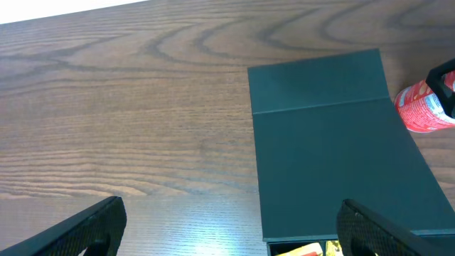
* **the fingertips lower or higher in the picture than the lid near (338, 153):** lower
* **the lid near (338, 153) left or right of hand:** right
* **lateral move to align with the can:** right 9.1 in
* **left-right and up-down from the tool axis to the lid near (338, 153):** right 5.6 in / down 3.5 in
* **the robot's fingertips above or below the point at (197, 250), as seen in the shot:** above
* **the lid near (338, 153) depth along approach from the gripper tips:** 7.2 in
